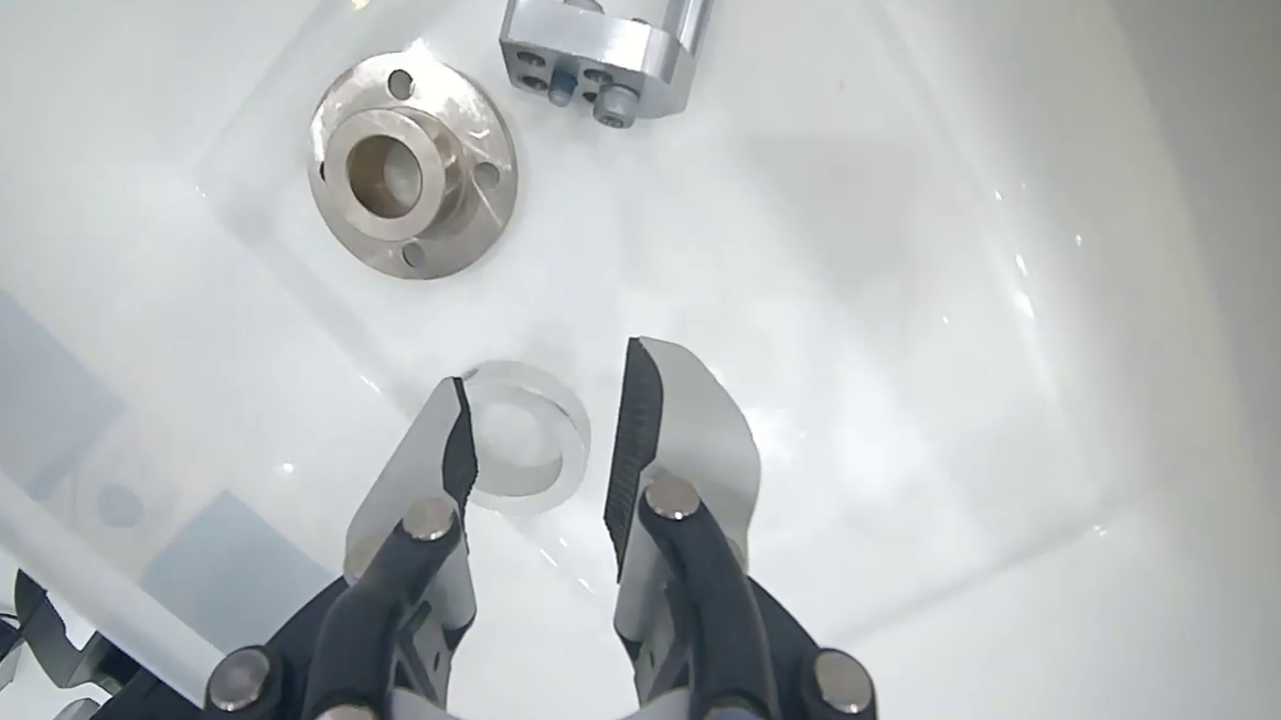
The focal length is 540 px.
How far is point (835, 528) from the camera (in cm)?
18.5
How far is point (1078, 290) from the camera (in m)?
0.144
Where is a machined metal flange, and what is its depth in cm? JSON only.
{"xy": [413, 178], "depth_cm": 14.0}
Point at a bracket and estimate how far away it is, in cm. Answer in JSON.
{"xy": [594, 58], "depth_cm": 11.0}
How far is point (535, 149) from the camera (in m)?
0.147
